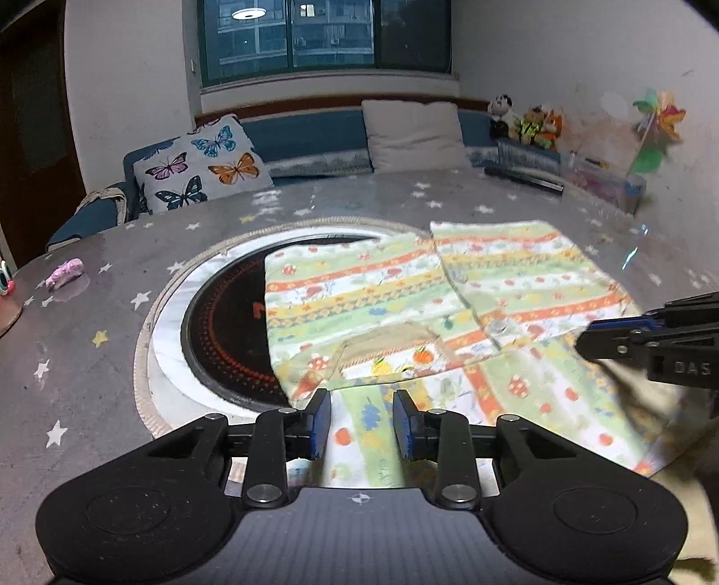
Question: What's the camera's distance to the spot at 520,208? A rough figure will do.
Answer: 44 cm

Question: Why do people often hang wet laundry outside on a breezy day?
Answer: Moving air carries moisture away, so the laundry dries faster.

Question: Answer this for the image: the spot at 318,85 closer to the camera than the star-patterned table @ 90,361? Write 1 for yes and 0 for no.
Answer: 0

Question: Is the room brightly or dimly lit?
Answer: Fairly evenly lit, slightly soft

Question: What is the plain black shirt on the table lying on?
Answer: The shirt isn't plain black; it is a pale, colourful striped one with fruit prints, and it lies partly over a round black surface on the table.

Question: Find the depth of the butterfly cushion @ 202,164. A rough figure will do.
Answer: 132 cm

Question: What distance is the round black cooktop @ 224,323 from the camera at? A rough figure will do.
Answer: 25 cm

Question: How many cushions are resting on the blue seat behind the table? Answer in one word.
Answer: Two

